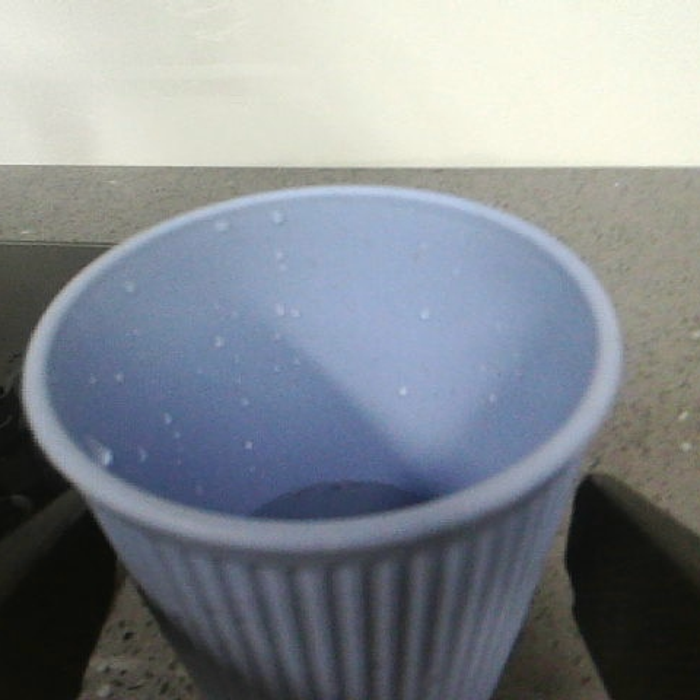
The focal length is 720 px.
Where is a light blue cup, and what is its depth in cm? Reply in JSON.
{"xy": [378, 365], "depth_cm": 13.2}
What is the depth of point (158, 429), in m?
0.12
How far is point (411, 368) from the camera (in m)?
0.13
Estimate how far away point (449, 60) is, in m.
0.36
